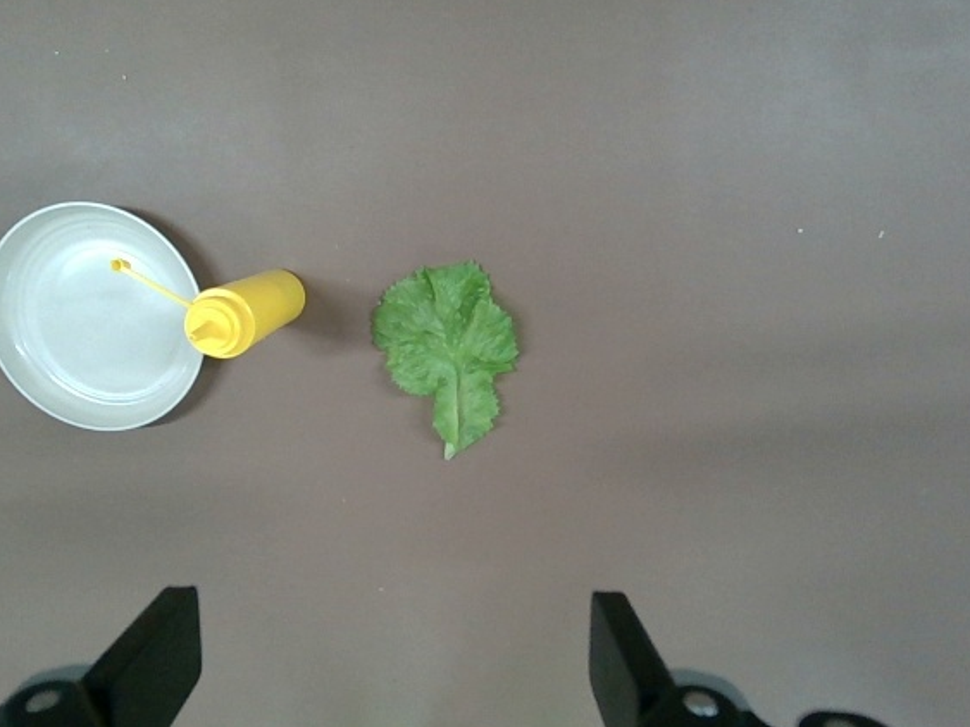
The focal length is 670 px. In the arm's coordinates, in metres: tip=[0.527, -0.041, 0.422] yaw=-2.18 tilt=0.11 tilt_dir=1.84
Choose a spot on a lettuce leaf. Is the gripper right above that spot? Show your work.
Lettuce leaf: pixel (447, 341)
Going straight down, the gripper lands at: (460, 341)
Gap right in the picture ≈ -0.011 m
Gap up in the picture ≈ 0.000 m
Picture right, in the arm's axes = (cos(yaw), sin(yaw)) = (cos(-2.18), sin(-2.18)) = (-0.572, -0.820)
Picture up, in the arm's axes = (-sin(yaw), cos(yaw)) = (0.820, -0.572)
Move = gap right × picture right + gap up × picture up = -0.011 × (-0.572, -0.820) + 0.000 × (0.820, -0.572) = (0.006, 0.009) m
Goal = tip + move = (0.527, -0.041) + (0.006, 0.009) = (0.533, -0.032) m
Length of the move = √(0.006² + 0.009²) = 0.011 m
Lined up (within 0.02 m)? 0.011 < 0.02, so yes
